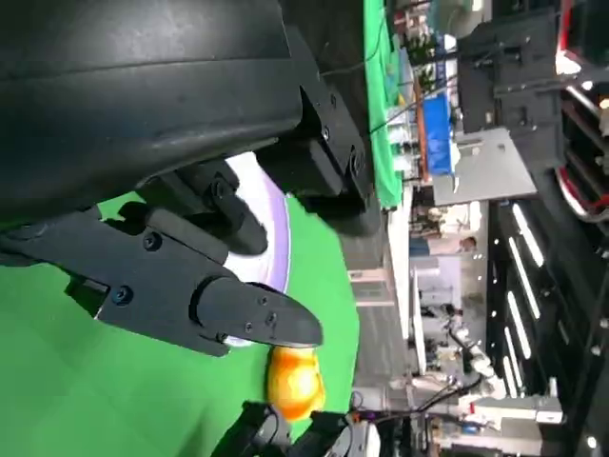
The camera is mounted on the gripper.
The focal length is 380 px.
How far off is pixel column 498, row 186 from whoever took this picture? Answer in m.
Roughly 1.45 meters.
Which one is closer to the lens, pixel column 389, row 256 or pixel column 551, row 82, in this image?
It's pixel column 389, row 256.
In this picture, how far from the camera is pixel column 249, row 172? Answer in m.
The camera is 0.38 meters from pixel column 249, row 172.
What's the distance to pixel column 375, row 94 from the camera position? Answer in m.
1.00 meters or so.
